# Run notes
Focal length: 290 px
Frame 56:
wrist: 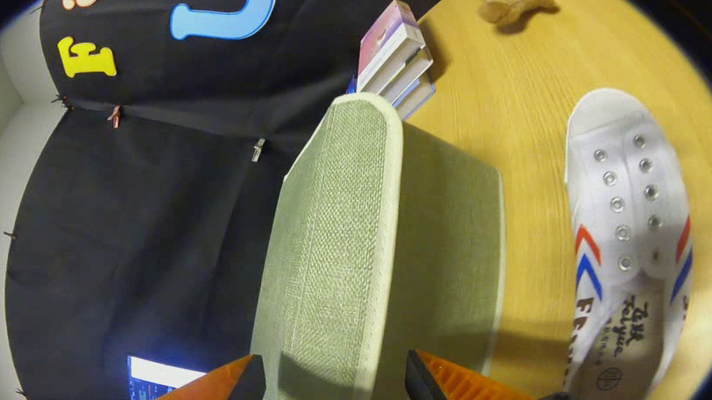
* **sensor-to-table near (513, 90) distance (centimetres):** 27
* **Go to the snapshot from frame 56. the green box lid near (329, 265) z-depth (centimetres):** 15
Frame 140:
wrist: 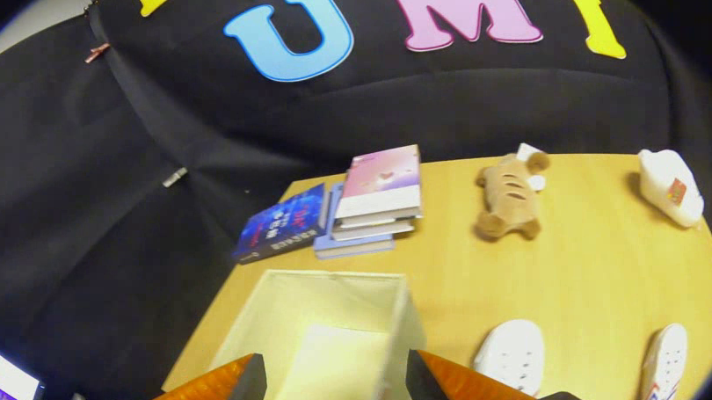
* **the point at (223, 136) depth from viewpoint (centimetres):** 94
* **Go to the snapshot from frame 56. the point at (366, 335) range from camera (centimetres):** 12
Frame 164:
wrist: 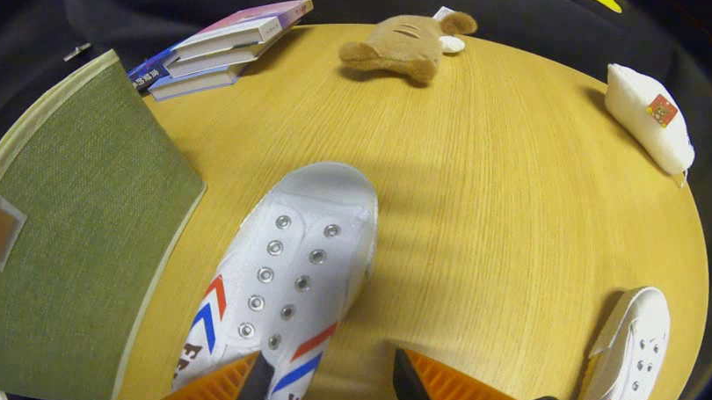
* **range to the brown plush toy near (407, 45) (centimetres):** 30
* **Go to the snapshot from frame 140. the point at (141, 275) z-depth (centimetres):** 73
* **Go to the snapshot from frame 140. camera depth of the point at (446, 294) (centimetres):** 41
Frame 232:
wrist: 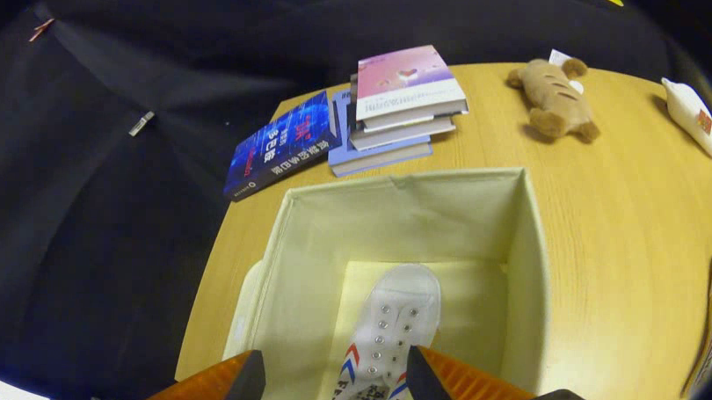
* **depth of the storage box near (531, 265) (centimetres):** 16
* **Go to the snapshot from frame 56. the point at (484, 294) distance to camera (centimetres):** 21
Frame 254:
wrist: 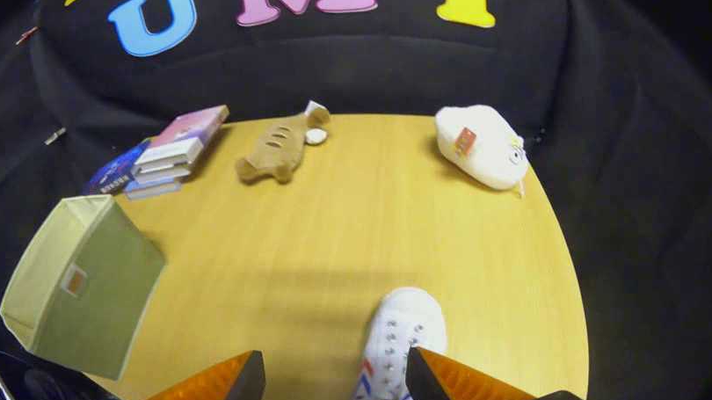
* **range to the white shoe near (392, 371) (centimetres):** 22
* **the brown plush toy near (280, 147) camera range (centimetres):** 53
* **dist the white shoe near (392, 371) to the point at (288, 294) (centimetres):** 18
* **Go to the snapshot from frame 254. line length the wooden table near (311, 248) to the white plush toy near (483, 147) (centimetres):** 32
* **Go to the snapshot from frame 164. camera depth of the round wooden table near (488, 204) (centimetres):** 21
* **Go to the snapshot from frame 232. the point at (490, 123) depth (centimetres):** 44
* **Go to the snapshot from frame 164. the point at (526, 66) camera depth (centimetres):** 40
